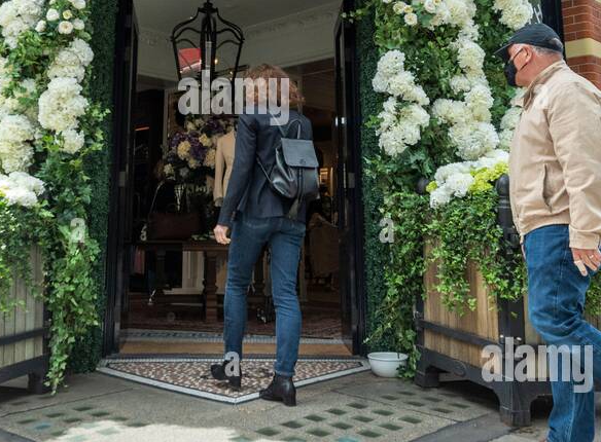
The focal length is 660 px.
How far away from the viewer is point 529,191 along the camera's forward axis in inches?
124

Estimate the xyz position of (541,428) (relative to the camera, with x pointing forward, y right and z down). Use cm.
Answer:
(396, 130, 112)

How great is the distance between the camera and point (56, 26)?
4684 millimetres

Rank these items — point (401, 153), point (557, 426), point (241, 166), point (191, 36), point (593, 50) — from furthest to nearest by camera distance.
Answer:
point (191, 36)
point (593, 50)
point (401, 153)
point (241, 166)
point (557, 426)

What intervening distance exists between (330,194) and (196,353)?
727cm

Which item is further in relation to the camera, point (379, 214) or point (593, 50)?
point (593, 50)

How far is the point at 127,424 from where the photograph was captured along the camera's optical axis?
3.73 meters

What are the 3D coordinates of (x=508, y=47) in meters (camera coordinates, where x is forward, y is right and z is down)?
(3.30, 1.01, -0.86)

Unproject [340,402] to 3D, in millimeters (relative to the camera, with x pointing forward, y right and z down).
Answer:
(4265, 225, 1094)

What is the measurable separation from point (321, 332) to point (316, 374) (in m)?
1.74

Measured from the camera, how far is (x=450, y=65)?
16.5ft

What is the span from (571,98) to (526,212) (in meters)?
0.55

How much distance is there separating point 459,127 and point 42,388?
3428 millimetres

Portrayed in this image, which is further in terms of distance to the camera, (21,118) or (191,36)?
(191,36)

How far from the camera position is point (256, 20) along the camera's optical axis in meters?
10.0

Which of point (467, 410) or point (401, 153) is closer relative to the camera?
point (467, 410)

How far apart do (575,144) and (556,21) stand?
5.31 metres

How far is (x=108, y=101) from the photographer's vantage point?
5126 mm

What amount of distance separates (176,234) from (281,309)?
359cm

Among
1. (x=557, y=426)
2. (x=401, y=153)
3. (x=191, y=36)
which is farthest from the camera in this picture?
(x=191, y=36)

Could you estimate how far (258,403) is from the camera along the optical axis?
13.7 ft

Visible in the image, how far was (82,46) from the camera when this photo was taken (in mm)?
4744

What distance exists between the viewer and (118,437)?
3.48m
